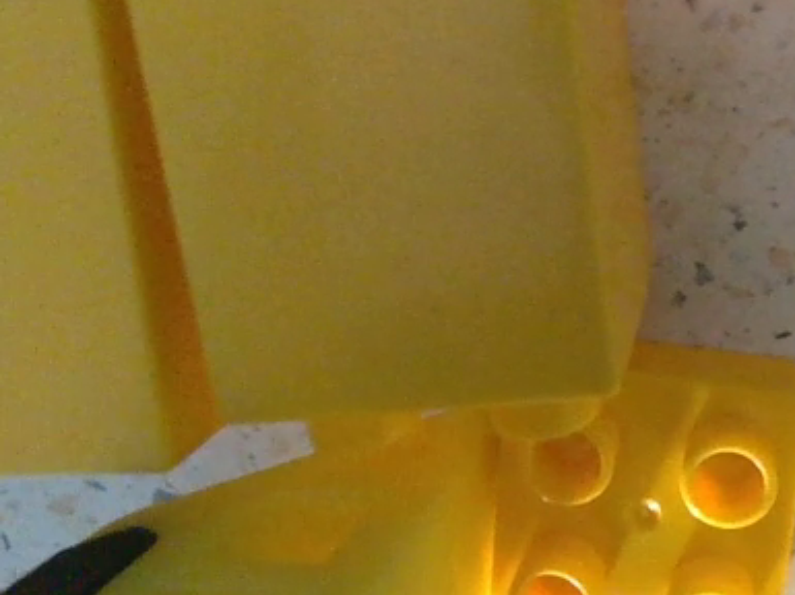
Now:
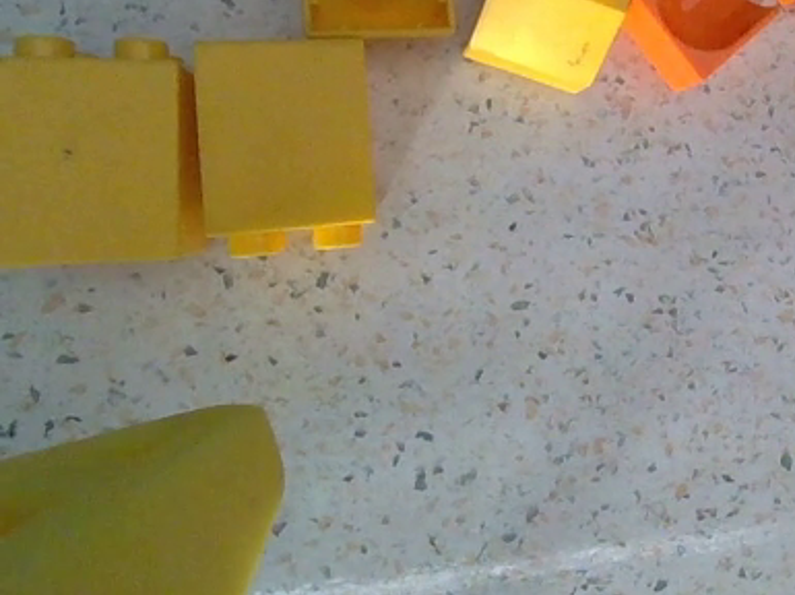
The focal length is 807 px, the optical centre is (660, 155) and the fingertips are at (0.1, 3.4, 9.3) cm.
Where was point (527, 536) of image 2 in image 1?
out of view
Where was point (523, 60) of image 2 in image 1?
out of view
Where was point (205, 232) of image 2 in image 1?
[217, 417]
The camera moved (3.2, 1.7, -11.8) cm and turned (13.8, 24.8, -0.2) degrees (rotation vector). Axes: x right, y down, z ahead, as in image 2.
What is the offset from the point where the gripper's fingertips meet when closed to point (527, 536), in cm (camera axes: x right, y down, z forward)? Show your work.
In image 1: out of view, so can't triangulate
Estimated depth ≈ 20.1 cm
Right of the camera = (x - centre x) * depth / focal length = (527 - 660) * 20.1 / 807 = -3.3 cm
Down from the camera = (y - centre y) * depth / focal length = (536 - 155) * 20.1 / 807 = 9.5 cm
From the fingertips = (right, down, depth) - fingertips = (-3.3, 9.5, 20.1) - (0.1, 3.4, 9.3) = (-3.4, 6.1, 10.8) cm
Between the fingers? no
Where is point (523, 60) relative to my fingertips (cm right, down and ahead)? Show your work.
In image 1: out of view, so can't triangulate
Estimated depth ≈ 19.7 cm
Right of the camera = (x - centre x) * depth / focal length = (523 - 660) * 19.7 / 807 = -3.3 cm
Down from the camera = (y - centre y) * depth / focal length = (60 - 155) * 19.7 / 807 = -2.3 cm
From the fingertips = (right, down, depth) - fingertips = (-3.3, -2.3, 19.7) - (0.1, 3.4, 9.3) = (-3.4, -5.7, 10.4) cm
Between the fingers? no
